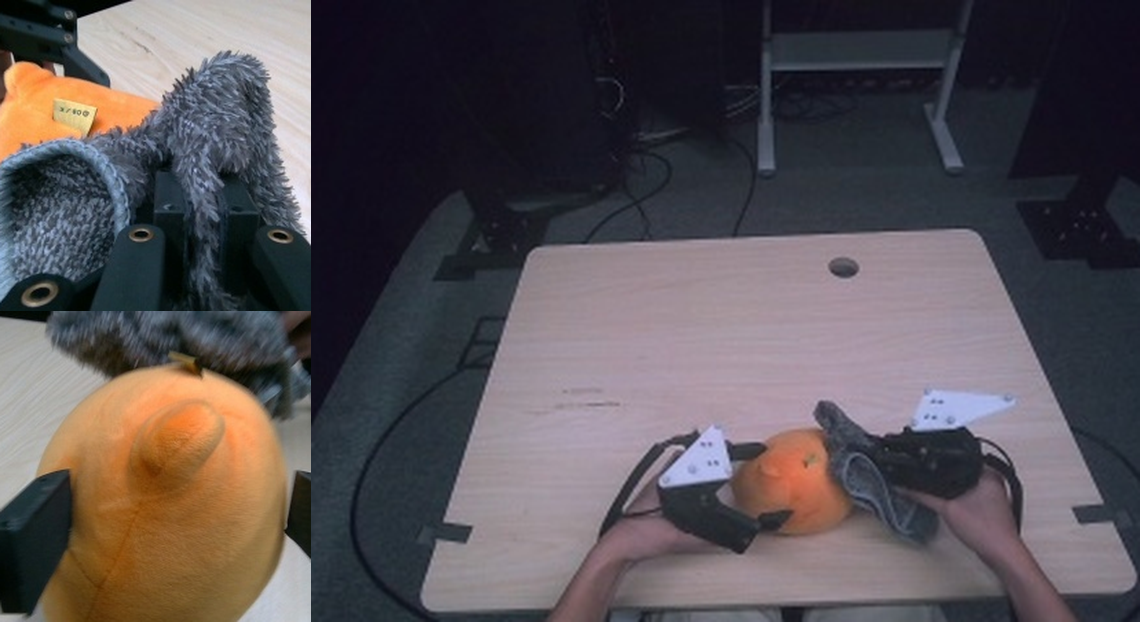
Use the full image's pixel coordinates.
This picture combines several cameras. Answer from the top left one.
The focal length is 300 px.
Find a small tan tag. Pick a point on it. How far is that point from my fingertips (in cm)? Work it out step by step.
Where the fingertips would meet: pixel (187, 182), depth ≈ 11.2 cm
Small tan tag: pixel (74, 115), depth ≈ 13.7 cm
Ahead = object depth - fingertip depth = 13.7 - 11.2 = 2.5 cm
Right of the fingertips ≈ -4.9 cm
Down from the fingertips ≈ -2.9 cm
Total distance = sqrt(ahead^2 + right^2 + down^2) = sqrt(2.5^2 + (-4.9)^2 + (-2.9)^2) = 6.2 cm
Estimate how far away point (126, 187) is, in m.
0.083
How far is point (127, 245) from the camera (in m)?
0.065
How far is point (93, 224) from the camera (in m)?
0.089
